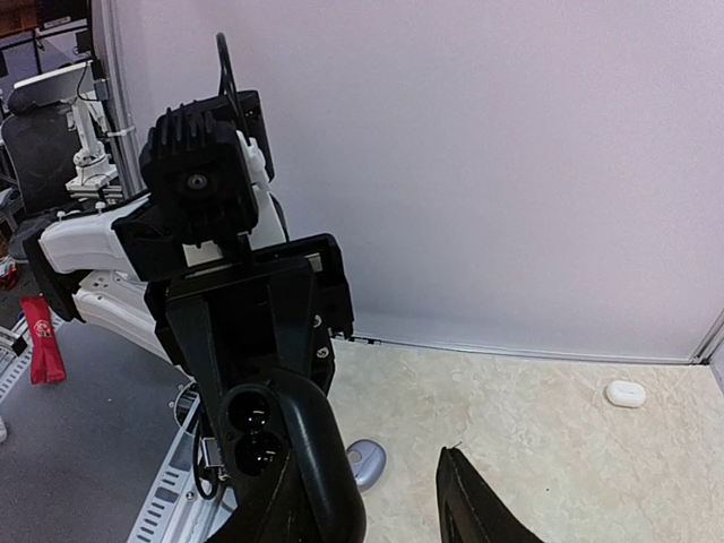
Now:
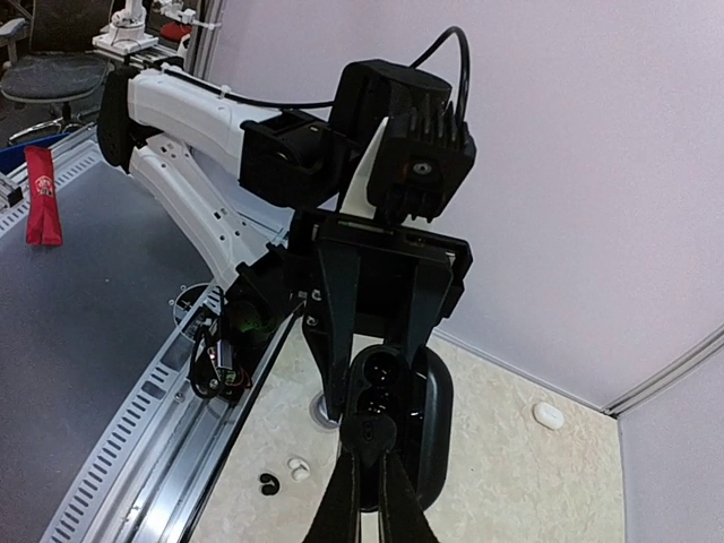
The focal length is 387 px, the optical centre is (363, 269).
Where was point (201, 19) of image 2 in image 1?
[115, 129]
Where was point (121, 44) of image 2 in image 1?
[91, 181]
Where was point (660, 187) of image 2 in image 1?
[631, 81]
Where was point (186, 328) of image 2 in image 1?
[190, 426]
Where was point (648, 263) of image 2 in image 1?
[664, 174]
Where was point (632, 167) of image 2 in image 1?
[589, 74]
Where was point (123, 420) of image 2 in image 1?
[142, 530]
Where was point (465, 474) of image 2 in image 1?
[540, 497]
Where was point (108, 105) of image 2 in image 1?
moved
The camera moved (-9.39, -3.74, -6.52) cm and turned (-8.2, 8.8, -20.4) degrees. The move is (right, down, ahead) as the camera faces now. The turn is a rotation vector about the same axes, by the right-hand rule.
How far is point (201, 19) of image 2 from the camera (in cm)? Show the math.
In image 1: (115, 129)
Lens distortion: too large to triangulate
Depth by eye ~ 42.2 cm
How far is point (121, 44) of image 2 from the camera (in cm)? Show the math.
In image 1: (91, 181)
Lens distortion: too large to triangulate
Depth by eye ~ 80.5 cm
